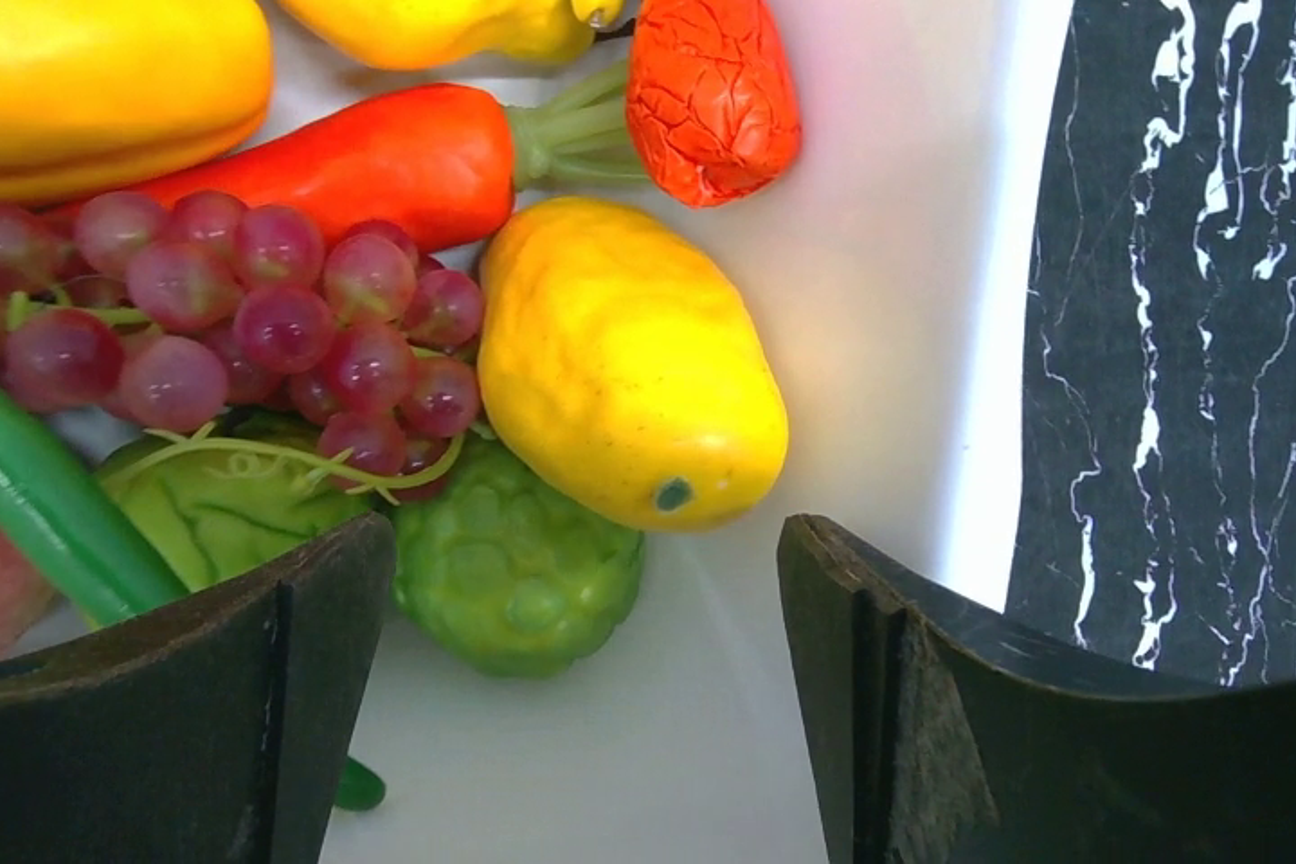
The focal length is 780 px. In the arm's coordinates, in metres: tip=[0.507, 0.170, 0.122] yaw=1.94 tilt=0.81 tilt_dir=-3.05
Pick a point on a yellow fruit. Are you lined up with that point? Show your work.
Yellow fruit: at (634, 404)
Spot straight below the gripper: (542, 495)
Gap right in the picture ~ 0.008 m
Gap up in the picture ~ 0.024 m
Picture right, in the arm's axes = (cos(yaw), sin(yaw)) = (cos(1.94), sin(1.94)) = (-0.361, 0.933)
Picture up, in the arm's axes = (-sin(yaw), cos(yaw)) = (-0.933, -0.361)
Move = gap right * picture right + gap up * picture up = 0.008 * (-0.361, 0.933) + 0.024 * (-0.933, -0.361) = (-0.025, -0.001) m
Goal = tip + move = (0.507, 0.170) + (-0.025, -0.001) = (0.482, 0.169) m
Length of the move = sqrt((-0.025)**2 + (-0.001)**2) = 0.025 m
Lined up (within 0.02 m)? 0.025 >= 0.02, so no
